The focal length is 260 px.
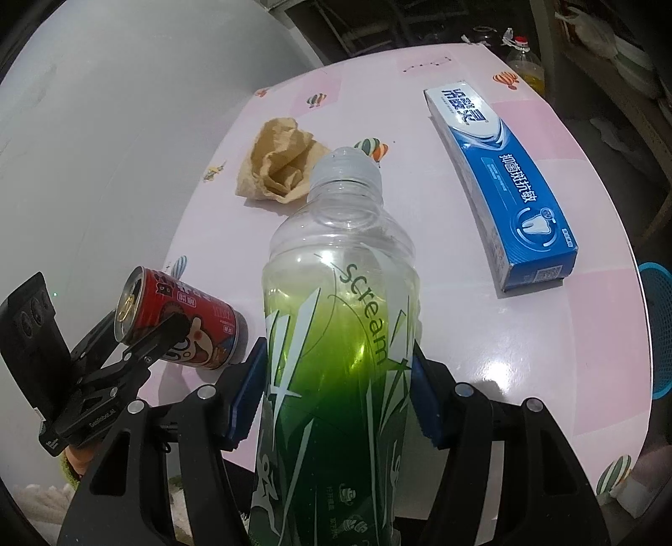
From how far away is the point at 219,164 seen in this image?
0.420 m

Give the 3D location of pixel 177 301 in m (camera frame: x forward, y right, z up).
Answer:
(0.155, -0.107, -0.017)

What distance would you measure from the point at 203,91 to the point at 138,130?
0.716 ft

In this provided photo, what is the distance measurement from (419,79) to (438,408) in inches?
14.70

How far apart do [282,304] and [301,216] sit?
0.131 ft

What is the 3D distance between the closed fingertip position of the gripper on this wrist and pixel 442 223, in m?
0.115

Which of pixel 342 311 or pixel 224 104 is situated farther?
pixel 224 104

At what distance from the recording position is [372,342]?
3.29 inches

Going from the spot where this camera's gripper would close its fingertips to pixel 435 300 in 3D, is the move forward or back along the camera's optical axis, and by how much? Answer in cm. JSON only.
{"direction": "forward", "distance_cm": 2.2}

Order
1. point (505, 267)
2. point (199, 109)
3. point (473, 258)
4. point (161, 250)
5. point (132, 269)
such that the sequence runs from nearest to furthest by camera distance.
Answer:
point (505, 267), point (473, 258), point (132, 269), point (161, 250), point (199, 109)

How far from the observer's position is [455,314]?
0.142 metres

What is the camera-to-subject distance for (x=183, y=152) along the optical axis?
0.438 m

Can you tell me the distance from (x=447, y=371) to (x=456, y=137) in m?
0.158

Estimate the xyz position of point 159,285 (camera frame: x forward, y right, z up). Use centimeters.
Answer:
(14.4, -11.5, -0.6)

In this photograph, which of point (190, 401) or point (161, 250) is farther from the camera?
point (161, 250)

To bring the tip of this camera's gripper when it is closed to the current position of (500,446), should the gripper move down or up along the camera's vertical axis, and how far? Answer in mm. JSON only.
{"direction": "down", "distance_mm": 56}

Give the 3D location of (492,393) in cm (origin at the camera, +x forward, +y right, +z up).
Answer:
(11.2, 8.8, -6.4)

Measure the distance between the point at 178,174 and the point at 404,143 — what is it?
453 millimetres

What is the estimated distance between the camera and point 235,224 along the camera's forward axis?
0.297m

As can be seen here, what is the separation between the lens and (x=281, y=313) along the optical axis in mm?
90

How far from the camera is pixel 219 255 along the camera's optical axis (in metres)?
0.287

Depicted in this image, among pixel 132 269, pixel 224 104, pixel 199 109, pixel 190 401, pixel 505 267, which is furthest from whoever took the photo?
pixel 224 104

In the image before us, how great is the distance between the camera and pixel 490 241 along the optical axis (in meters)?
0.135

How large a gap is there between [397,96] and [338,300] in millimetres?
307

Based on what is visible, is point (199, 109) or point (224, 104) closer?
point (199, 109)

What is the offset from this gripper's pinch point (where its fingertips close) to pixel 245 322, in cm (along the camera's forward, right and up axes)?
(9.2, -8.0, -0.4)

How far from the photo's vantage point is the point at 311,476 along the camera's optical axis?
0.221 feet
